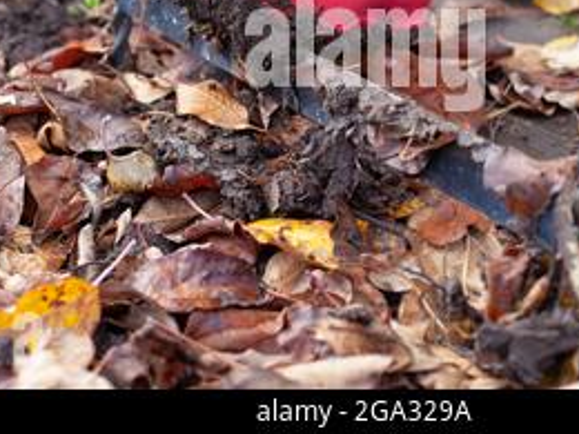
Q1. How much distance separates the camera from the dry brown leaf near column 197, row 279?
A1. ~150.6 cm

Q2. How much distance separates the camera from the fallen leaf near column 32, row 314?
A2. ~143.6 cm

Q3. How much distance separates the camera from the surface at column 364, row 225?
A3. ~159.3 cm

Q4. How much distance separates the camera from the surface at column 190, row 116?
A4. ~169.8 cm

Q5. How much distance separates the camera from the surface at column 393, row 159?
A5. ~155.5 cm

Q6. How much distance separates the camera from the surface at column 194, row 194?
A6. ~161.4 cm

